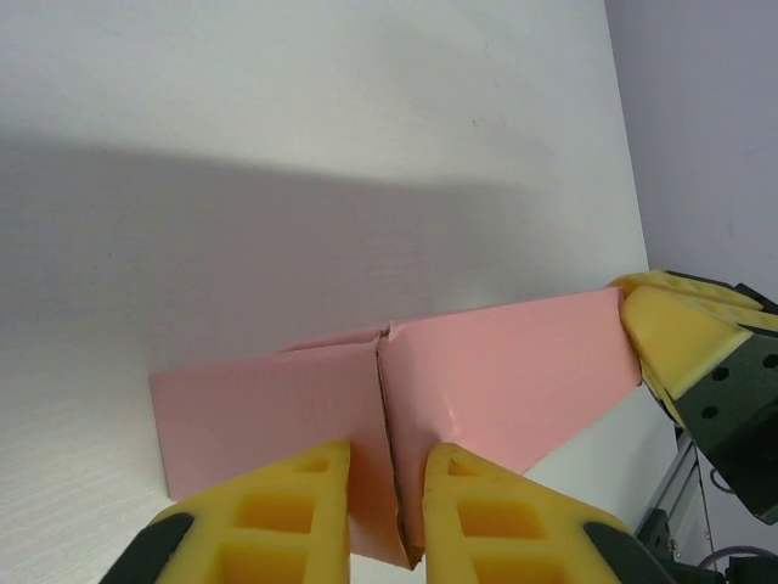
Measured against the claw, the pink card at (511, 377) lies right.
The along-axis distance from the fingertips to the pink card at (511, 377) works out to 3.5 cm.
